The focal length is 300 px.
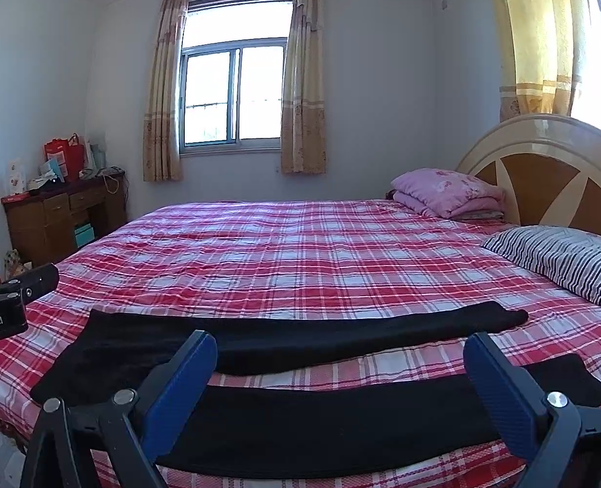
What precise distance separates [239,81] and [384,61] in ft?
4.102

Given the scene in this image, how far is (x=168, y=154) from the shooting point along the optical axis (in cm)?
232.8

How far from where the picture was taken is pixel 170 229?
1148mm

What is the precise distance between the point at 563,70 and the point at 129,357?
1591 mm

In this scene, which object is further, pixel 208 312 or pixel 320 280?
pixel 320 280

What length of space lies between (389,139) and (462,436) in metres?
2.419

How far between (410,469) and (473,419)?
0.297ft

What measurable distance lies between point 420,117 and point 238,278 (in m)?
2.239

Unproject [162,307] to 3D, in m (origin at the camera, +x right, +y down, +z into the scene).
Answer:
(-0.294, 0.131, 0.578)

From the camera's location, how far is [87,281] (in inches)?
26.23

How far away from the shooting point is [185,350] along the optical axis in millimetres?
99

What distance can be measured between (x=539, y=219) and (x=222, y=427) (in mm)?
1328

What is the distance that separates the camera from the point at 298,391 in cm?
35.3

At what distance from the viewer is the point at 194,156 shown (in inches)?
95.16

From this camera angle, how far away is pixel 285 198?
249.1 cm

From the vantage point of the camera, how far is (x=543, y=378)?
0.258 metres

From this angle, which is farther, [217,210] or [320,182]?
[320,182]

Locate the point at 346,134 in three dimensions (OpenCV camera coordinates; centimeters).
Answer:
(36.0, -89.5, 232.4)

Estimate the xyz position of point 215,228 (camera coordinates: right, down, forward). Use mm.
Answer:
(-331, -58, 1137)

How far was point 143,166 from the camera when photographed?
2.337 meters

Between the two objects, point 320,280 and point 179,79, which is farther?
point 179,79

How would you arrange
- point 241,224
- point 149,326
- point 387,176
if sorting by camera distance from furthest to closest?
point 387,176, point 241,224, point 149,326

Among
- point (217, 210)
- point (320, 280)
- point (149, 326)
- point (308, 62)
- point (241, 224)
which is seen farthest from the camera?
point (308, 62)
